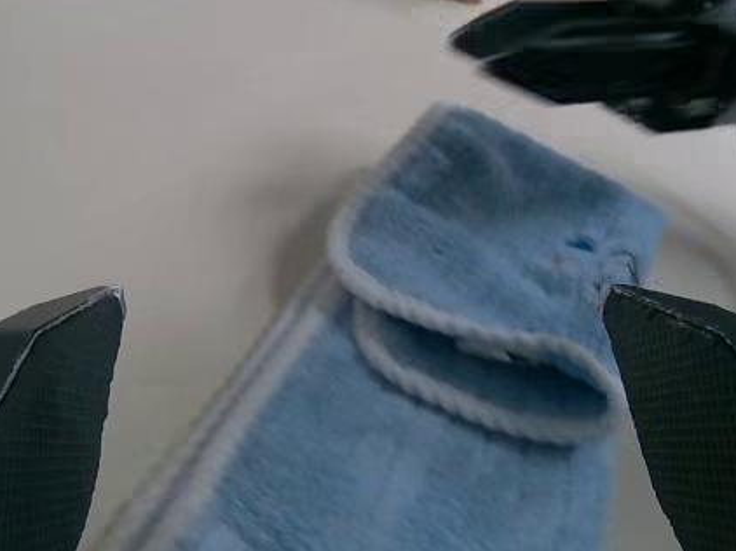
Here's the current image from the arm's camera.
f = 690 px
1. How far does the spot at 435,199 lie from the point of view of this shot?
Around 29.6 centimeters.
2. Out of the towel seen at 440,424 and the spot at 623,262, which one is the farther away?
The spot at 623,262.
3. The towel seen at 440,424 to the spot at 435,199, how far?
Around 10.8 centimeters.
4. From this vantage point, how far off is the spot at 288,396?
Around 21.8 centimeters.
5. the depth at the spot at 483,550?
Around 19.4 centimeters.
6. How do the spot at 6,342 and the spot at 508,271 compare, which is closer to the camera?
The spot at 6,342.
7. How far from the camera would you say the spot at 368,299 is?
Around 24.4 centimeters.
